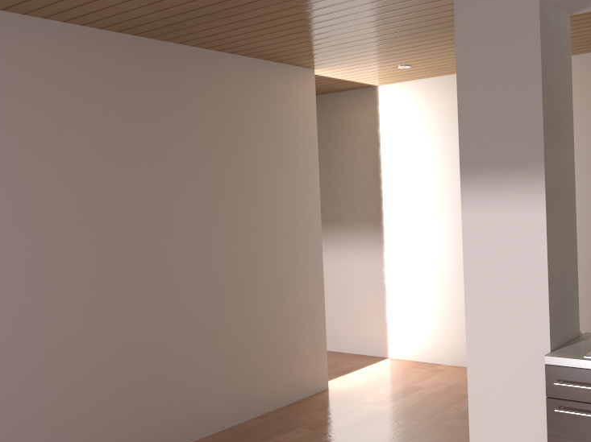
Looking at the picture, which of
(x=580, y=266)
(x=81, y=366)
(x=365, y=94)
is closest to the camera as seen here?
(x=81, y=366)

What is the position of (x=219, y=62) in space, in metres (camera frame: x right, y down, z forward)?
(-0.54, -1.13, 5.13)

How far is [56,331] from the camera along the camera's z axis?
4094mm

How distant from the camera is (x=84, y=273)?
4.25 m

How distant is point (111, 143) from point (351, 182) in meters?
3.33

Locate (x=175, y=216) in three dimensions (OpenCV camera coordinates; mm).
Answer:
(-799, -27, 4789)

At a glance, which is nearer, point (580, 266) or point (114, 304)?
point (114, 304)

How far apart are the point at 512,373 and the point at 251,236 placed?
2590 millimetres

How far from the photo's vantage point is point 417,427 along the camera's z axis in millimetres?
4925

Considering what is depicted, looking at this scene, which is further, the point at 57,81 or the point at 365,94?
the point at 365,94

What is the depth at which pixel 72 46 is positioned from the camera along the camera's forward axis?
4.21m

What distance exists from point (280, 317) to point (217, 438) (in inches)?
42.8

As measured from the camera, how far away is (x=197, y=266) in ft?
16.2

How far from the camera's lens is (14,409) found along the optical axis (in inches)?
153

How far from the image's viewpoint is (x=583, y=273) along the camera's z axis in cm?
584

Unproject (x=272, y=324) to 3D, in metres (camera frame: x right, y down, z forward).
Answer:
(-0.18, 0.80, 5.52)

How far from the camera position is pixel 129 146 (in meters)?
4.51

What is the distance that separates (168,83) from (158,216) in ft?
2.93

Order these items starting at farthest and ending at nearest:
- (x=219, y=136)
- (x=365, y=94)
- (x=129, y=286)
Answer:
(x=365, y=94) → (x=219, y=136) → (x=129, y=286)

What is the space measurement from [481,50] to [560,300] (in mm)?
1187

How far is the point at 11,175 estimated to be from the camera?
12.8 ft

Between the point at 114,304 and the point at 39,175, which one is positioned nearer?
the point at 39,175

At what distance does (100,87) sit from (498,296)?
104 inches
